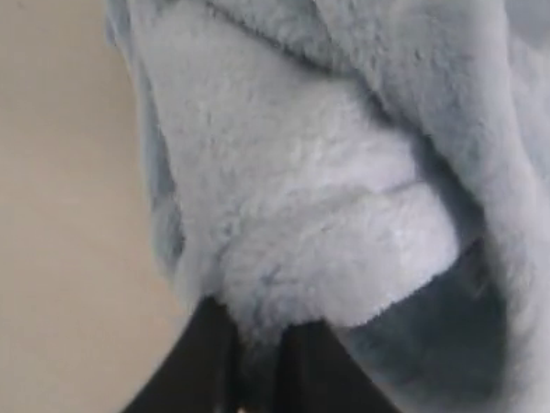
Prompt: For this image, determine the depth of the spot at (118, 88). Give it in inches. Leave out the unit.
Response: 12.5

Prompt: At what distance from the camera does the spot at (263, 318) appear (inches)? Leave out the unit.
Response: 4.1

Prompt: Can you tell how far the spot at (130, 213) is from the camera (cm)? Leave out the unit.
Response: 30.6

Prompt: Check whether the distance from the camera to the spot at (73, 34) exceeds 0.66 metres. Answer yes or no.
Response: No

